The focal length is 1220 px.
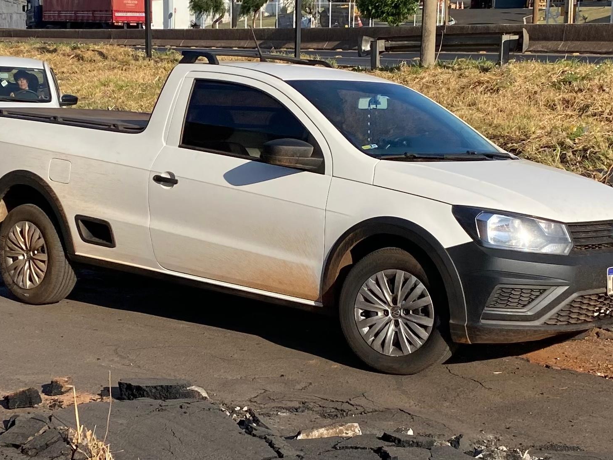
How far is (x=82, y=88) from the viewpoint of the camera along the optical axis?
27074mm

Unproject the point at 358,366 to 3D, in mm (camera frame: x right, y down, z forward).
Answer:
(319, 841, 7501)

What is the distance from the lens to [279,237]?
7.73 metres

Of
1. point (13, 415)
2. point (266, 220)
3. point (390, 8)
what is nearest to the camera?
point (13, 415)

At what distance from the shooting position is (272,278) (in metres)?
7.81

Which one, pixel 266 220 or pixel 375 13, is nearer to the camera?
pixel 266 220

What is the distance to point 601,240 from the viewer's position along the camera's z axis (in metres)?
7.14

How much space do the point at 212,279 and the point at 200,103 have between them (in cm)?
122

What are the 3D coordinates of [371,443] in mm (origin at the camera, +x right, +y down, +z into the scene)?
(304, 1005, 5713)

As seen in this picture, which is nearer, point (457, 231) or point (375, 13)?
point (457, 231)

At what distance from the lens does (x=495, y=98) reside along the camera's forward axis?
18.6 m

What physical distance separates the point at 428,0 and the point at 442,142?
51.4ft

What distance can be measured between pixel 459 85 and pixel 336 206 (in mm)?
13637

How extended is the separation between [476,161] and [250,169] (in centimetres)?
146

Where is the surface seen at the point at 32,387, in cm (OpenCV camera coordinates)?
(-155, 90, 707)

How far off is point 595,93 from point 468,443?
12281 mm

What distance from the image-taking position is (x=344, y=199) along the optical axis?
7.43 meters

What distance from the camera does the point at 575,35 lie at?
3110 centimetres

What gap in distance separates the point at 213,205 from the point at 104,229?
1.13 meters

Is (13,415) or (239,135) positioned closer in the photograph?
(13,415)

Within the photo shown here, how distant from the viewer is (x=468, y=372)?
7338 mm

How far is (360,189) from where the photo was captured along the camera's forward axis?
24.2ft

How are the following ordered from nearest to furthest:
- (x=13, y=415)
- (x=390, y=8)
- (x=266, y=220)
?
(x=13, y=415)
(x=266, y=220)
(x=390, y=8)
